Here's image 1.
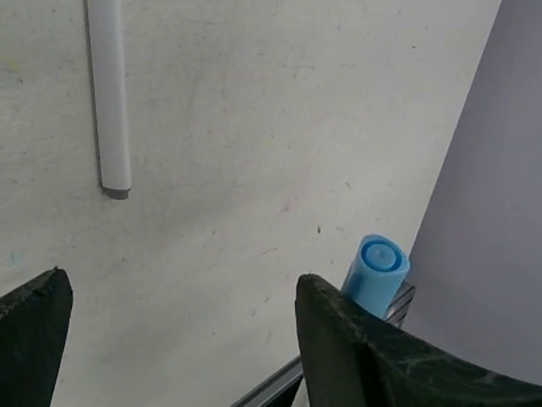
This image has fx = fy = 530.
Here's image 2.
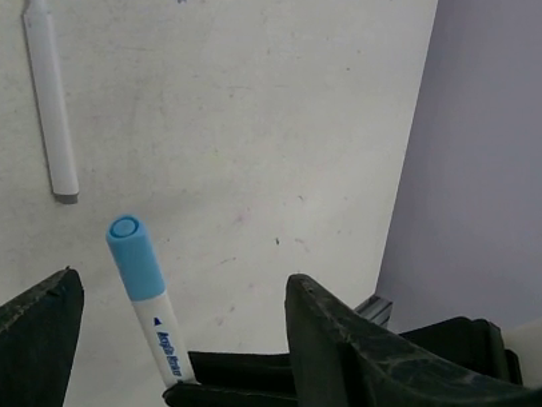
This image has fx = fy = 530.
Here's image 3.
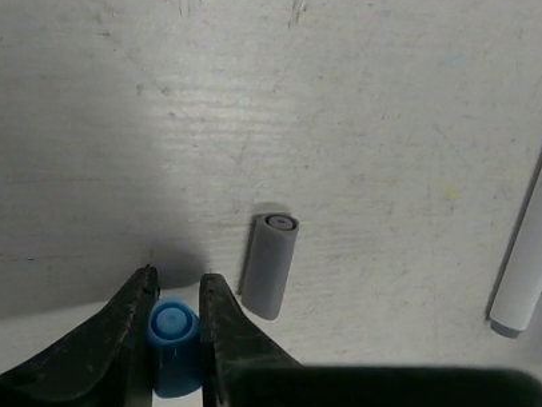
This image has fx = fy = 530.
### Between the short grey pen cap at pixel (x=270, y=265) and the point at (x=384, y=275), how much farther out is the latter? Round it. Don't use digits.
three centimetres

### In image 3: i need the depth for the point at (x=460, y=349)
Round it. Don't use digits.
twenty-three centimetres

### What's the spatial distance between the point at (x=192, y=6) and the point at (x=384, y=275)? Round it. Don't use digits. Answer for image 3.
eleven centimetres

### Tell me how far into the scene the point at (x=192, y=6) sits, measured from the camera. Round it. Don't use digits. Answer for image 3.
eleven centimetres

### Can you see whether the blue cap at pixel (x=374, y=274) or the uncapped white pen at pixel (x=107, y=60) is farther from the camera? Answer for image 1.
the uncapped white pen

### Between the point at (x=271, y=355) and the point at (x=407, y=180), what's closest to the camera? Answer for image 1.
the point at (x=271, y=355)

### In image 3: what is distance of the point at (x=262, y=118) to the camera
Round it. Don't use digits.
fourteen centimetres

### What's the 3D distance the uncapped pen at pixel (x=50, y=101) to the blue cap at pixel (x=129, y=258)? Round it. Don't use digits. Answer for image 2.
eleven centimetres

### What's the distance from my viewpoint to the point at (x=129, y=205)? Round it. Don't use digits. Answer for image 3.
thirteen centimetres

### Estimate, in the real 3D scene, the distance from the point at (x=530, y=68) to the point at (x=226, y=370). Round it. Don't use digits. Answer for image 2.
fifty-six centimetres

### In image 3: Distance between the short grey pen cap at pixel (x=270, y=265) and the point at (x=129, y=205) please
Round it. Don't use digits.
four centimetres

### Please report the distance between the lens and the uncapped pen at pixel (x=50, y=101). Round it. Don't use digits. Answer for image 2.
twenty-three centimetres

